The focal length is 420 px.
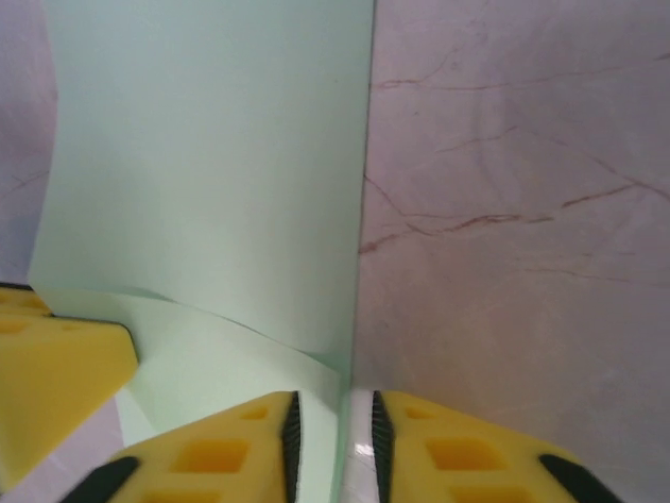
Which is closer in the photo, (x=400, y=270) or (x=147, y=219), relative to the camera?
(x=400, y=270)

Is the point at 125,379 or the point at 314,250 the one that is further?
the point at 125,379

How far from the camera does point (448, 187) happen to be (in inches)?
2.96

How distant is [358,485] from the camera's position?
110mm

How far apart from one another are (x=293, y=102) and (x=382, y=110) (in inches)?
0.75

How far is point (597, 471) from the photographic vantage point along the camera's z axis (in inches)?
3.11

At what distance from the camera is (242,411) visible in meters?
0.079

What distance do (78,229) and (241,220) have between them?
0.069m

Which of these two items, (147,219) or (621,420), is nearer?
(621,420)

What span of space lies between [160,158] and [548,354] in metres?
0.098

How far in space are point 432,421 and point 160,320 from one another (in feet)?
0.292

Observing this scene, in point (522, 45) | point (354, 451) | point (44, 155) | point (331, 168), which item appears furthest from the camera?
point (44, 155)

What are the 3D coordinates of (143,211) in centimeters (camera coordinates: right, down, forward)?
(-5.3, -1.1, 11.5)

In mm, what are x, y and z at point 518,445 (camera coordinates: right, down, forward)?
(29, 31, 66)

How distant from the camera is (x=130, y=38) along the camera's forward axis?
3.87 inches

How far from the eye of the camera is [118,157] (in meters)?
0.113

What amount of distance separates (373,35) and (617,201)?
0.048 m

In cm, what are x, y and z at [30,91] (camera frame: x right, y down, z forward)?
(-9.1, -4.7, 12.2)

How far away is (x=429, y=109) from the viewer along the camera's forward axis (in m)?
0.072

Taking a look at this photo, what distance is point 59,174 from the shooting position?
12.9 cm

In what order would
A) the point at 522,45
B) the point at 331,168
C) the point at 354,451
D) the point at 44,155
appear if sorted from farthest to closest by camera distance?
the point at 44,155 → the point at 354,451 → the point at 331,168 → the point at 522,45

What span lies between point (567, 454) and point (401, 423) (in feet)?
0.085

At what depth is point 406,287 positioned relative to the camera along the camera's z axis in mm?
85
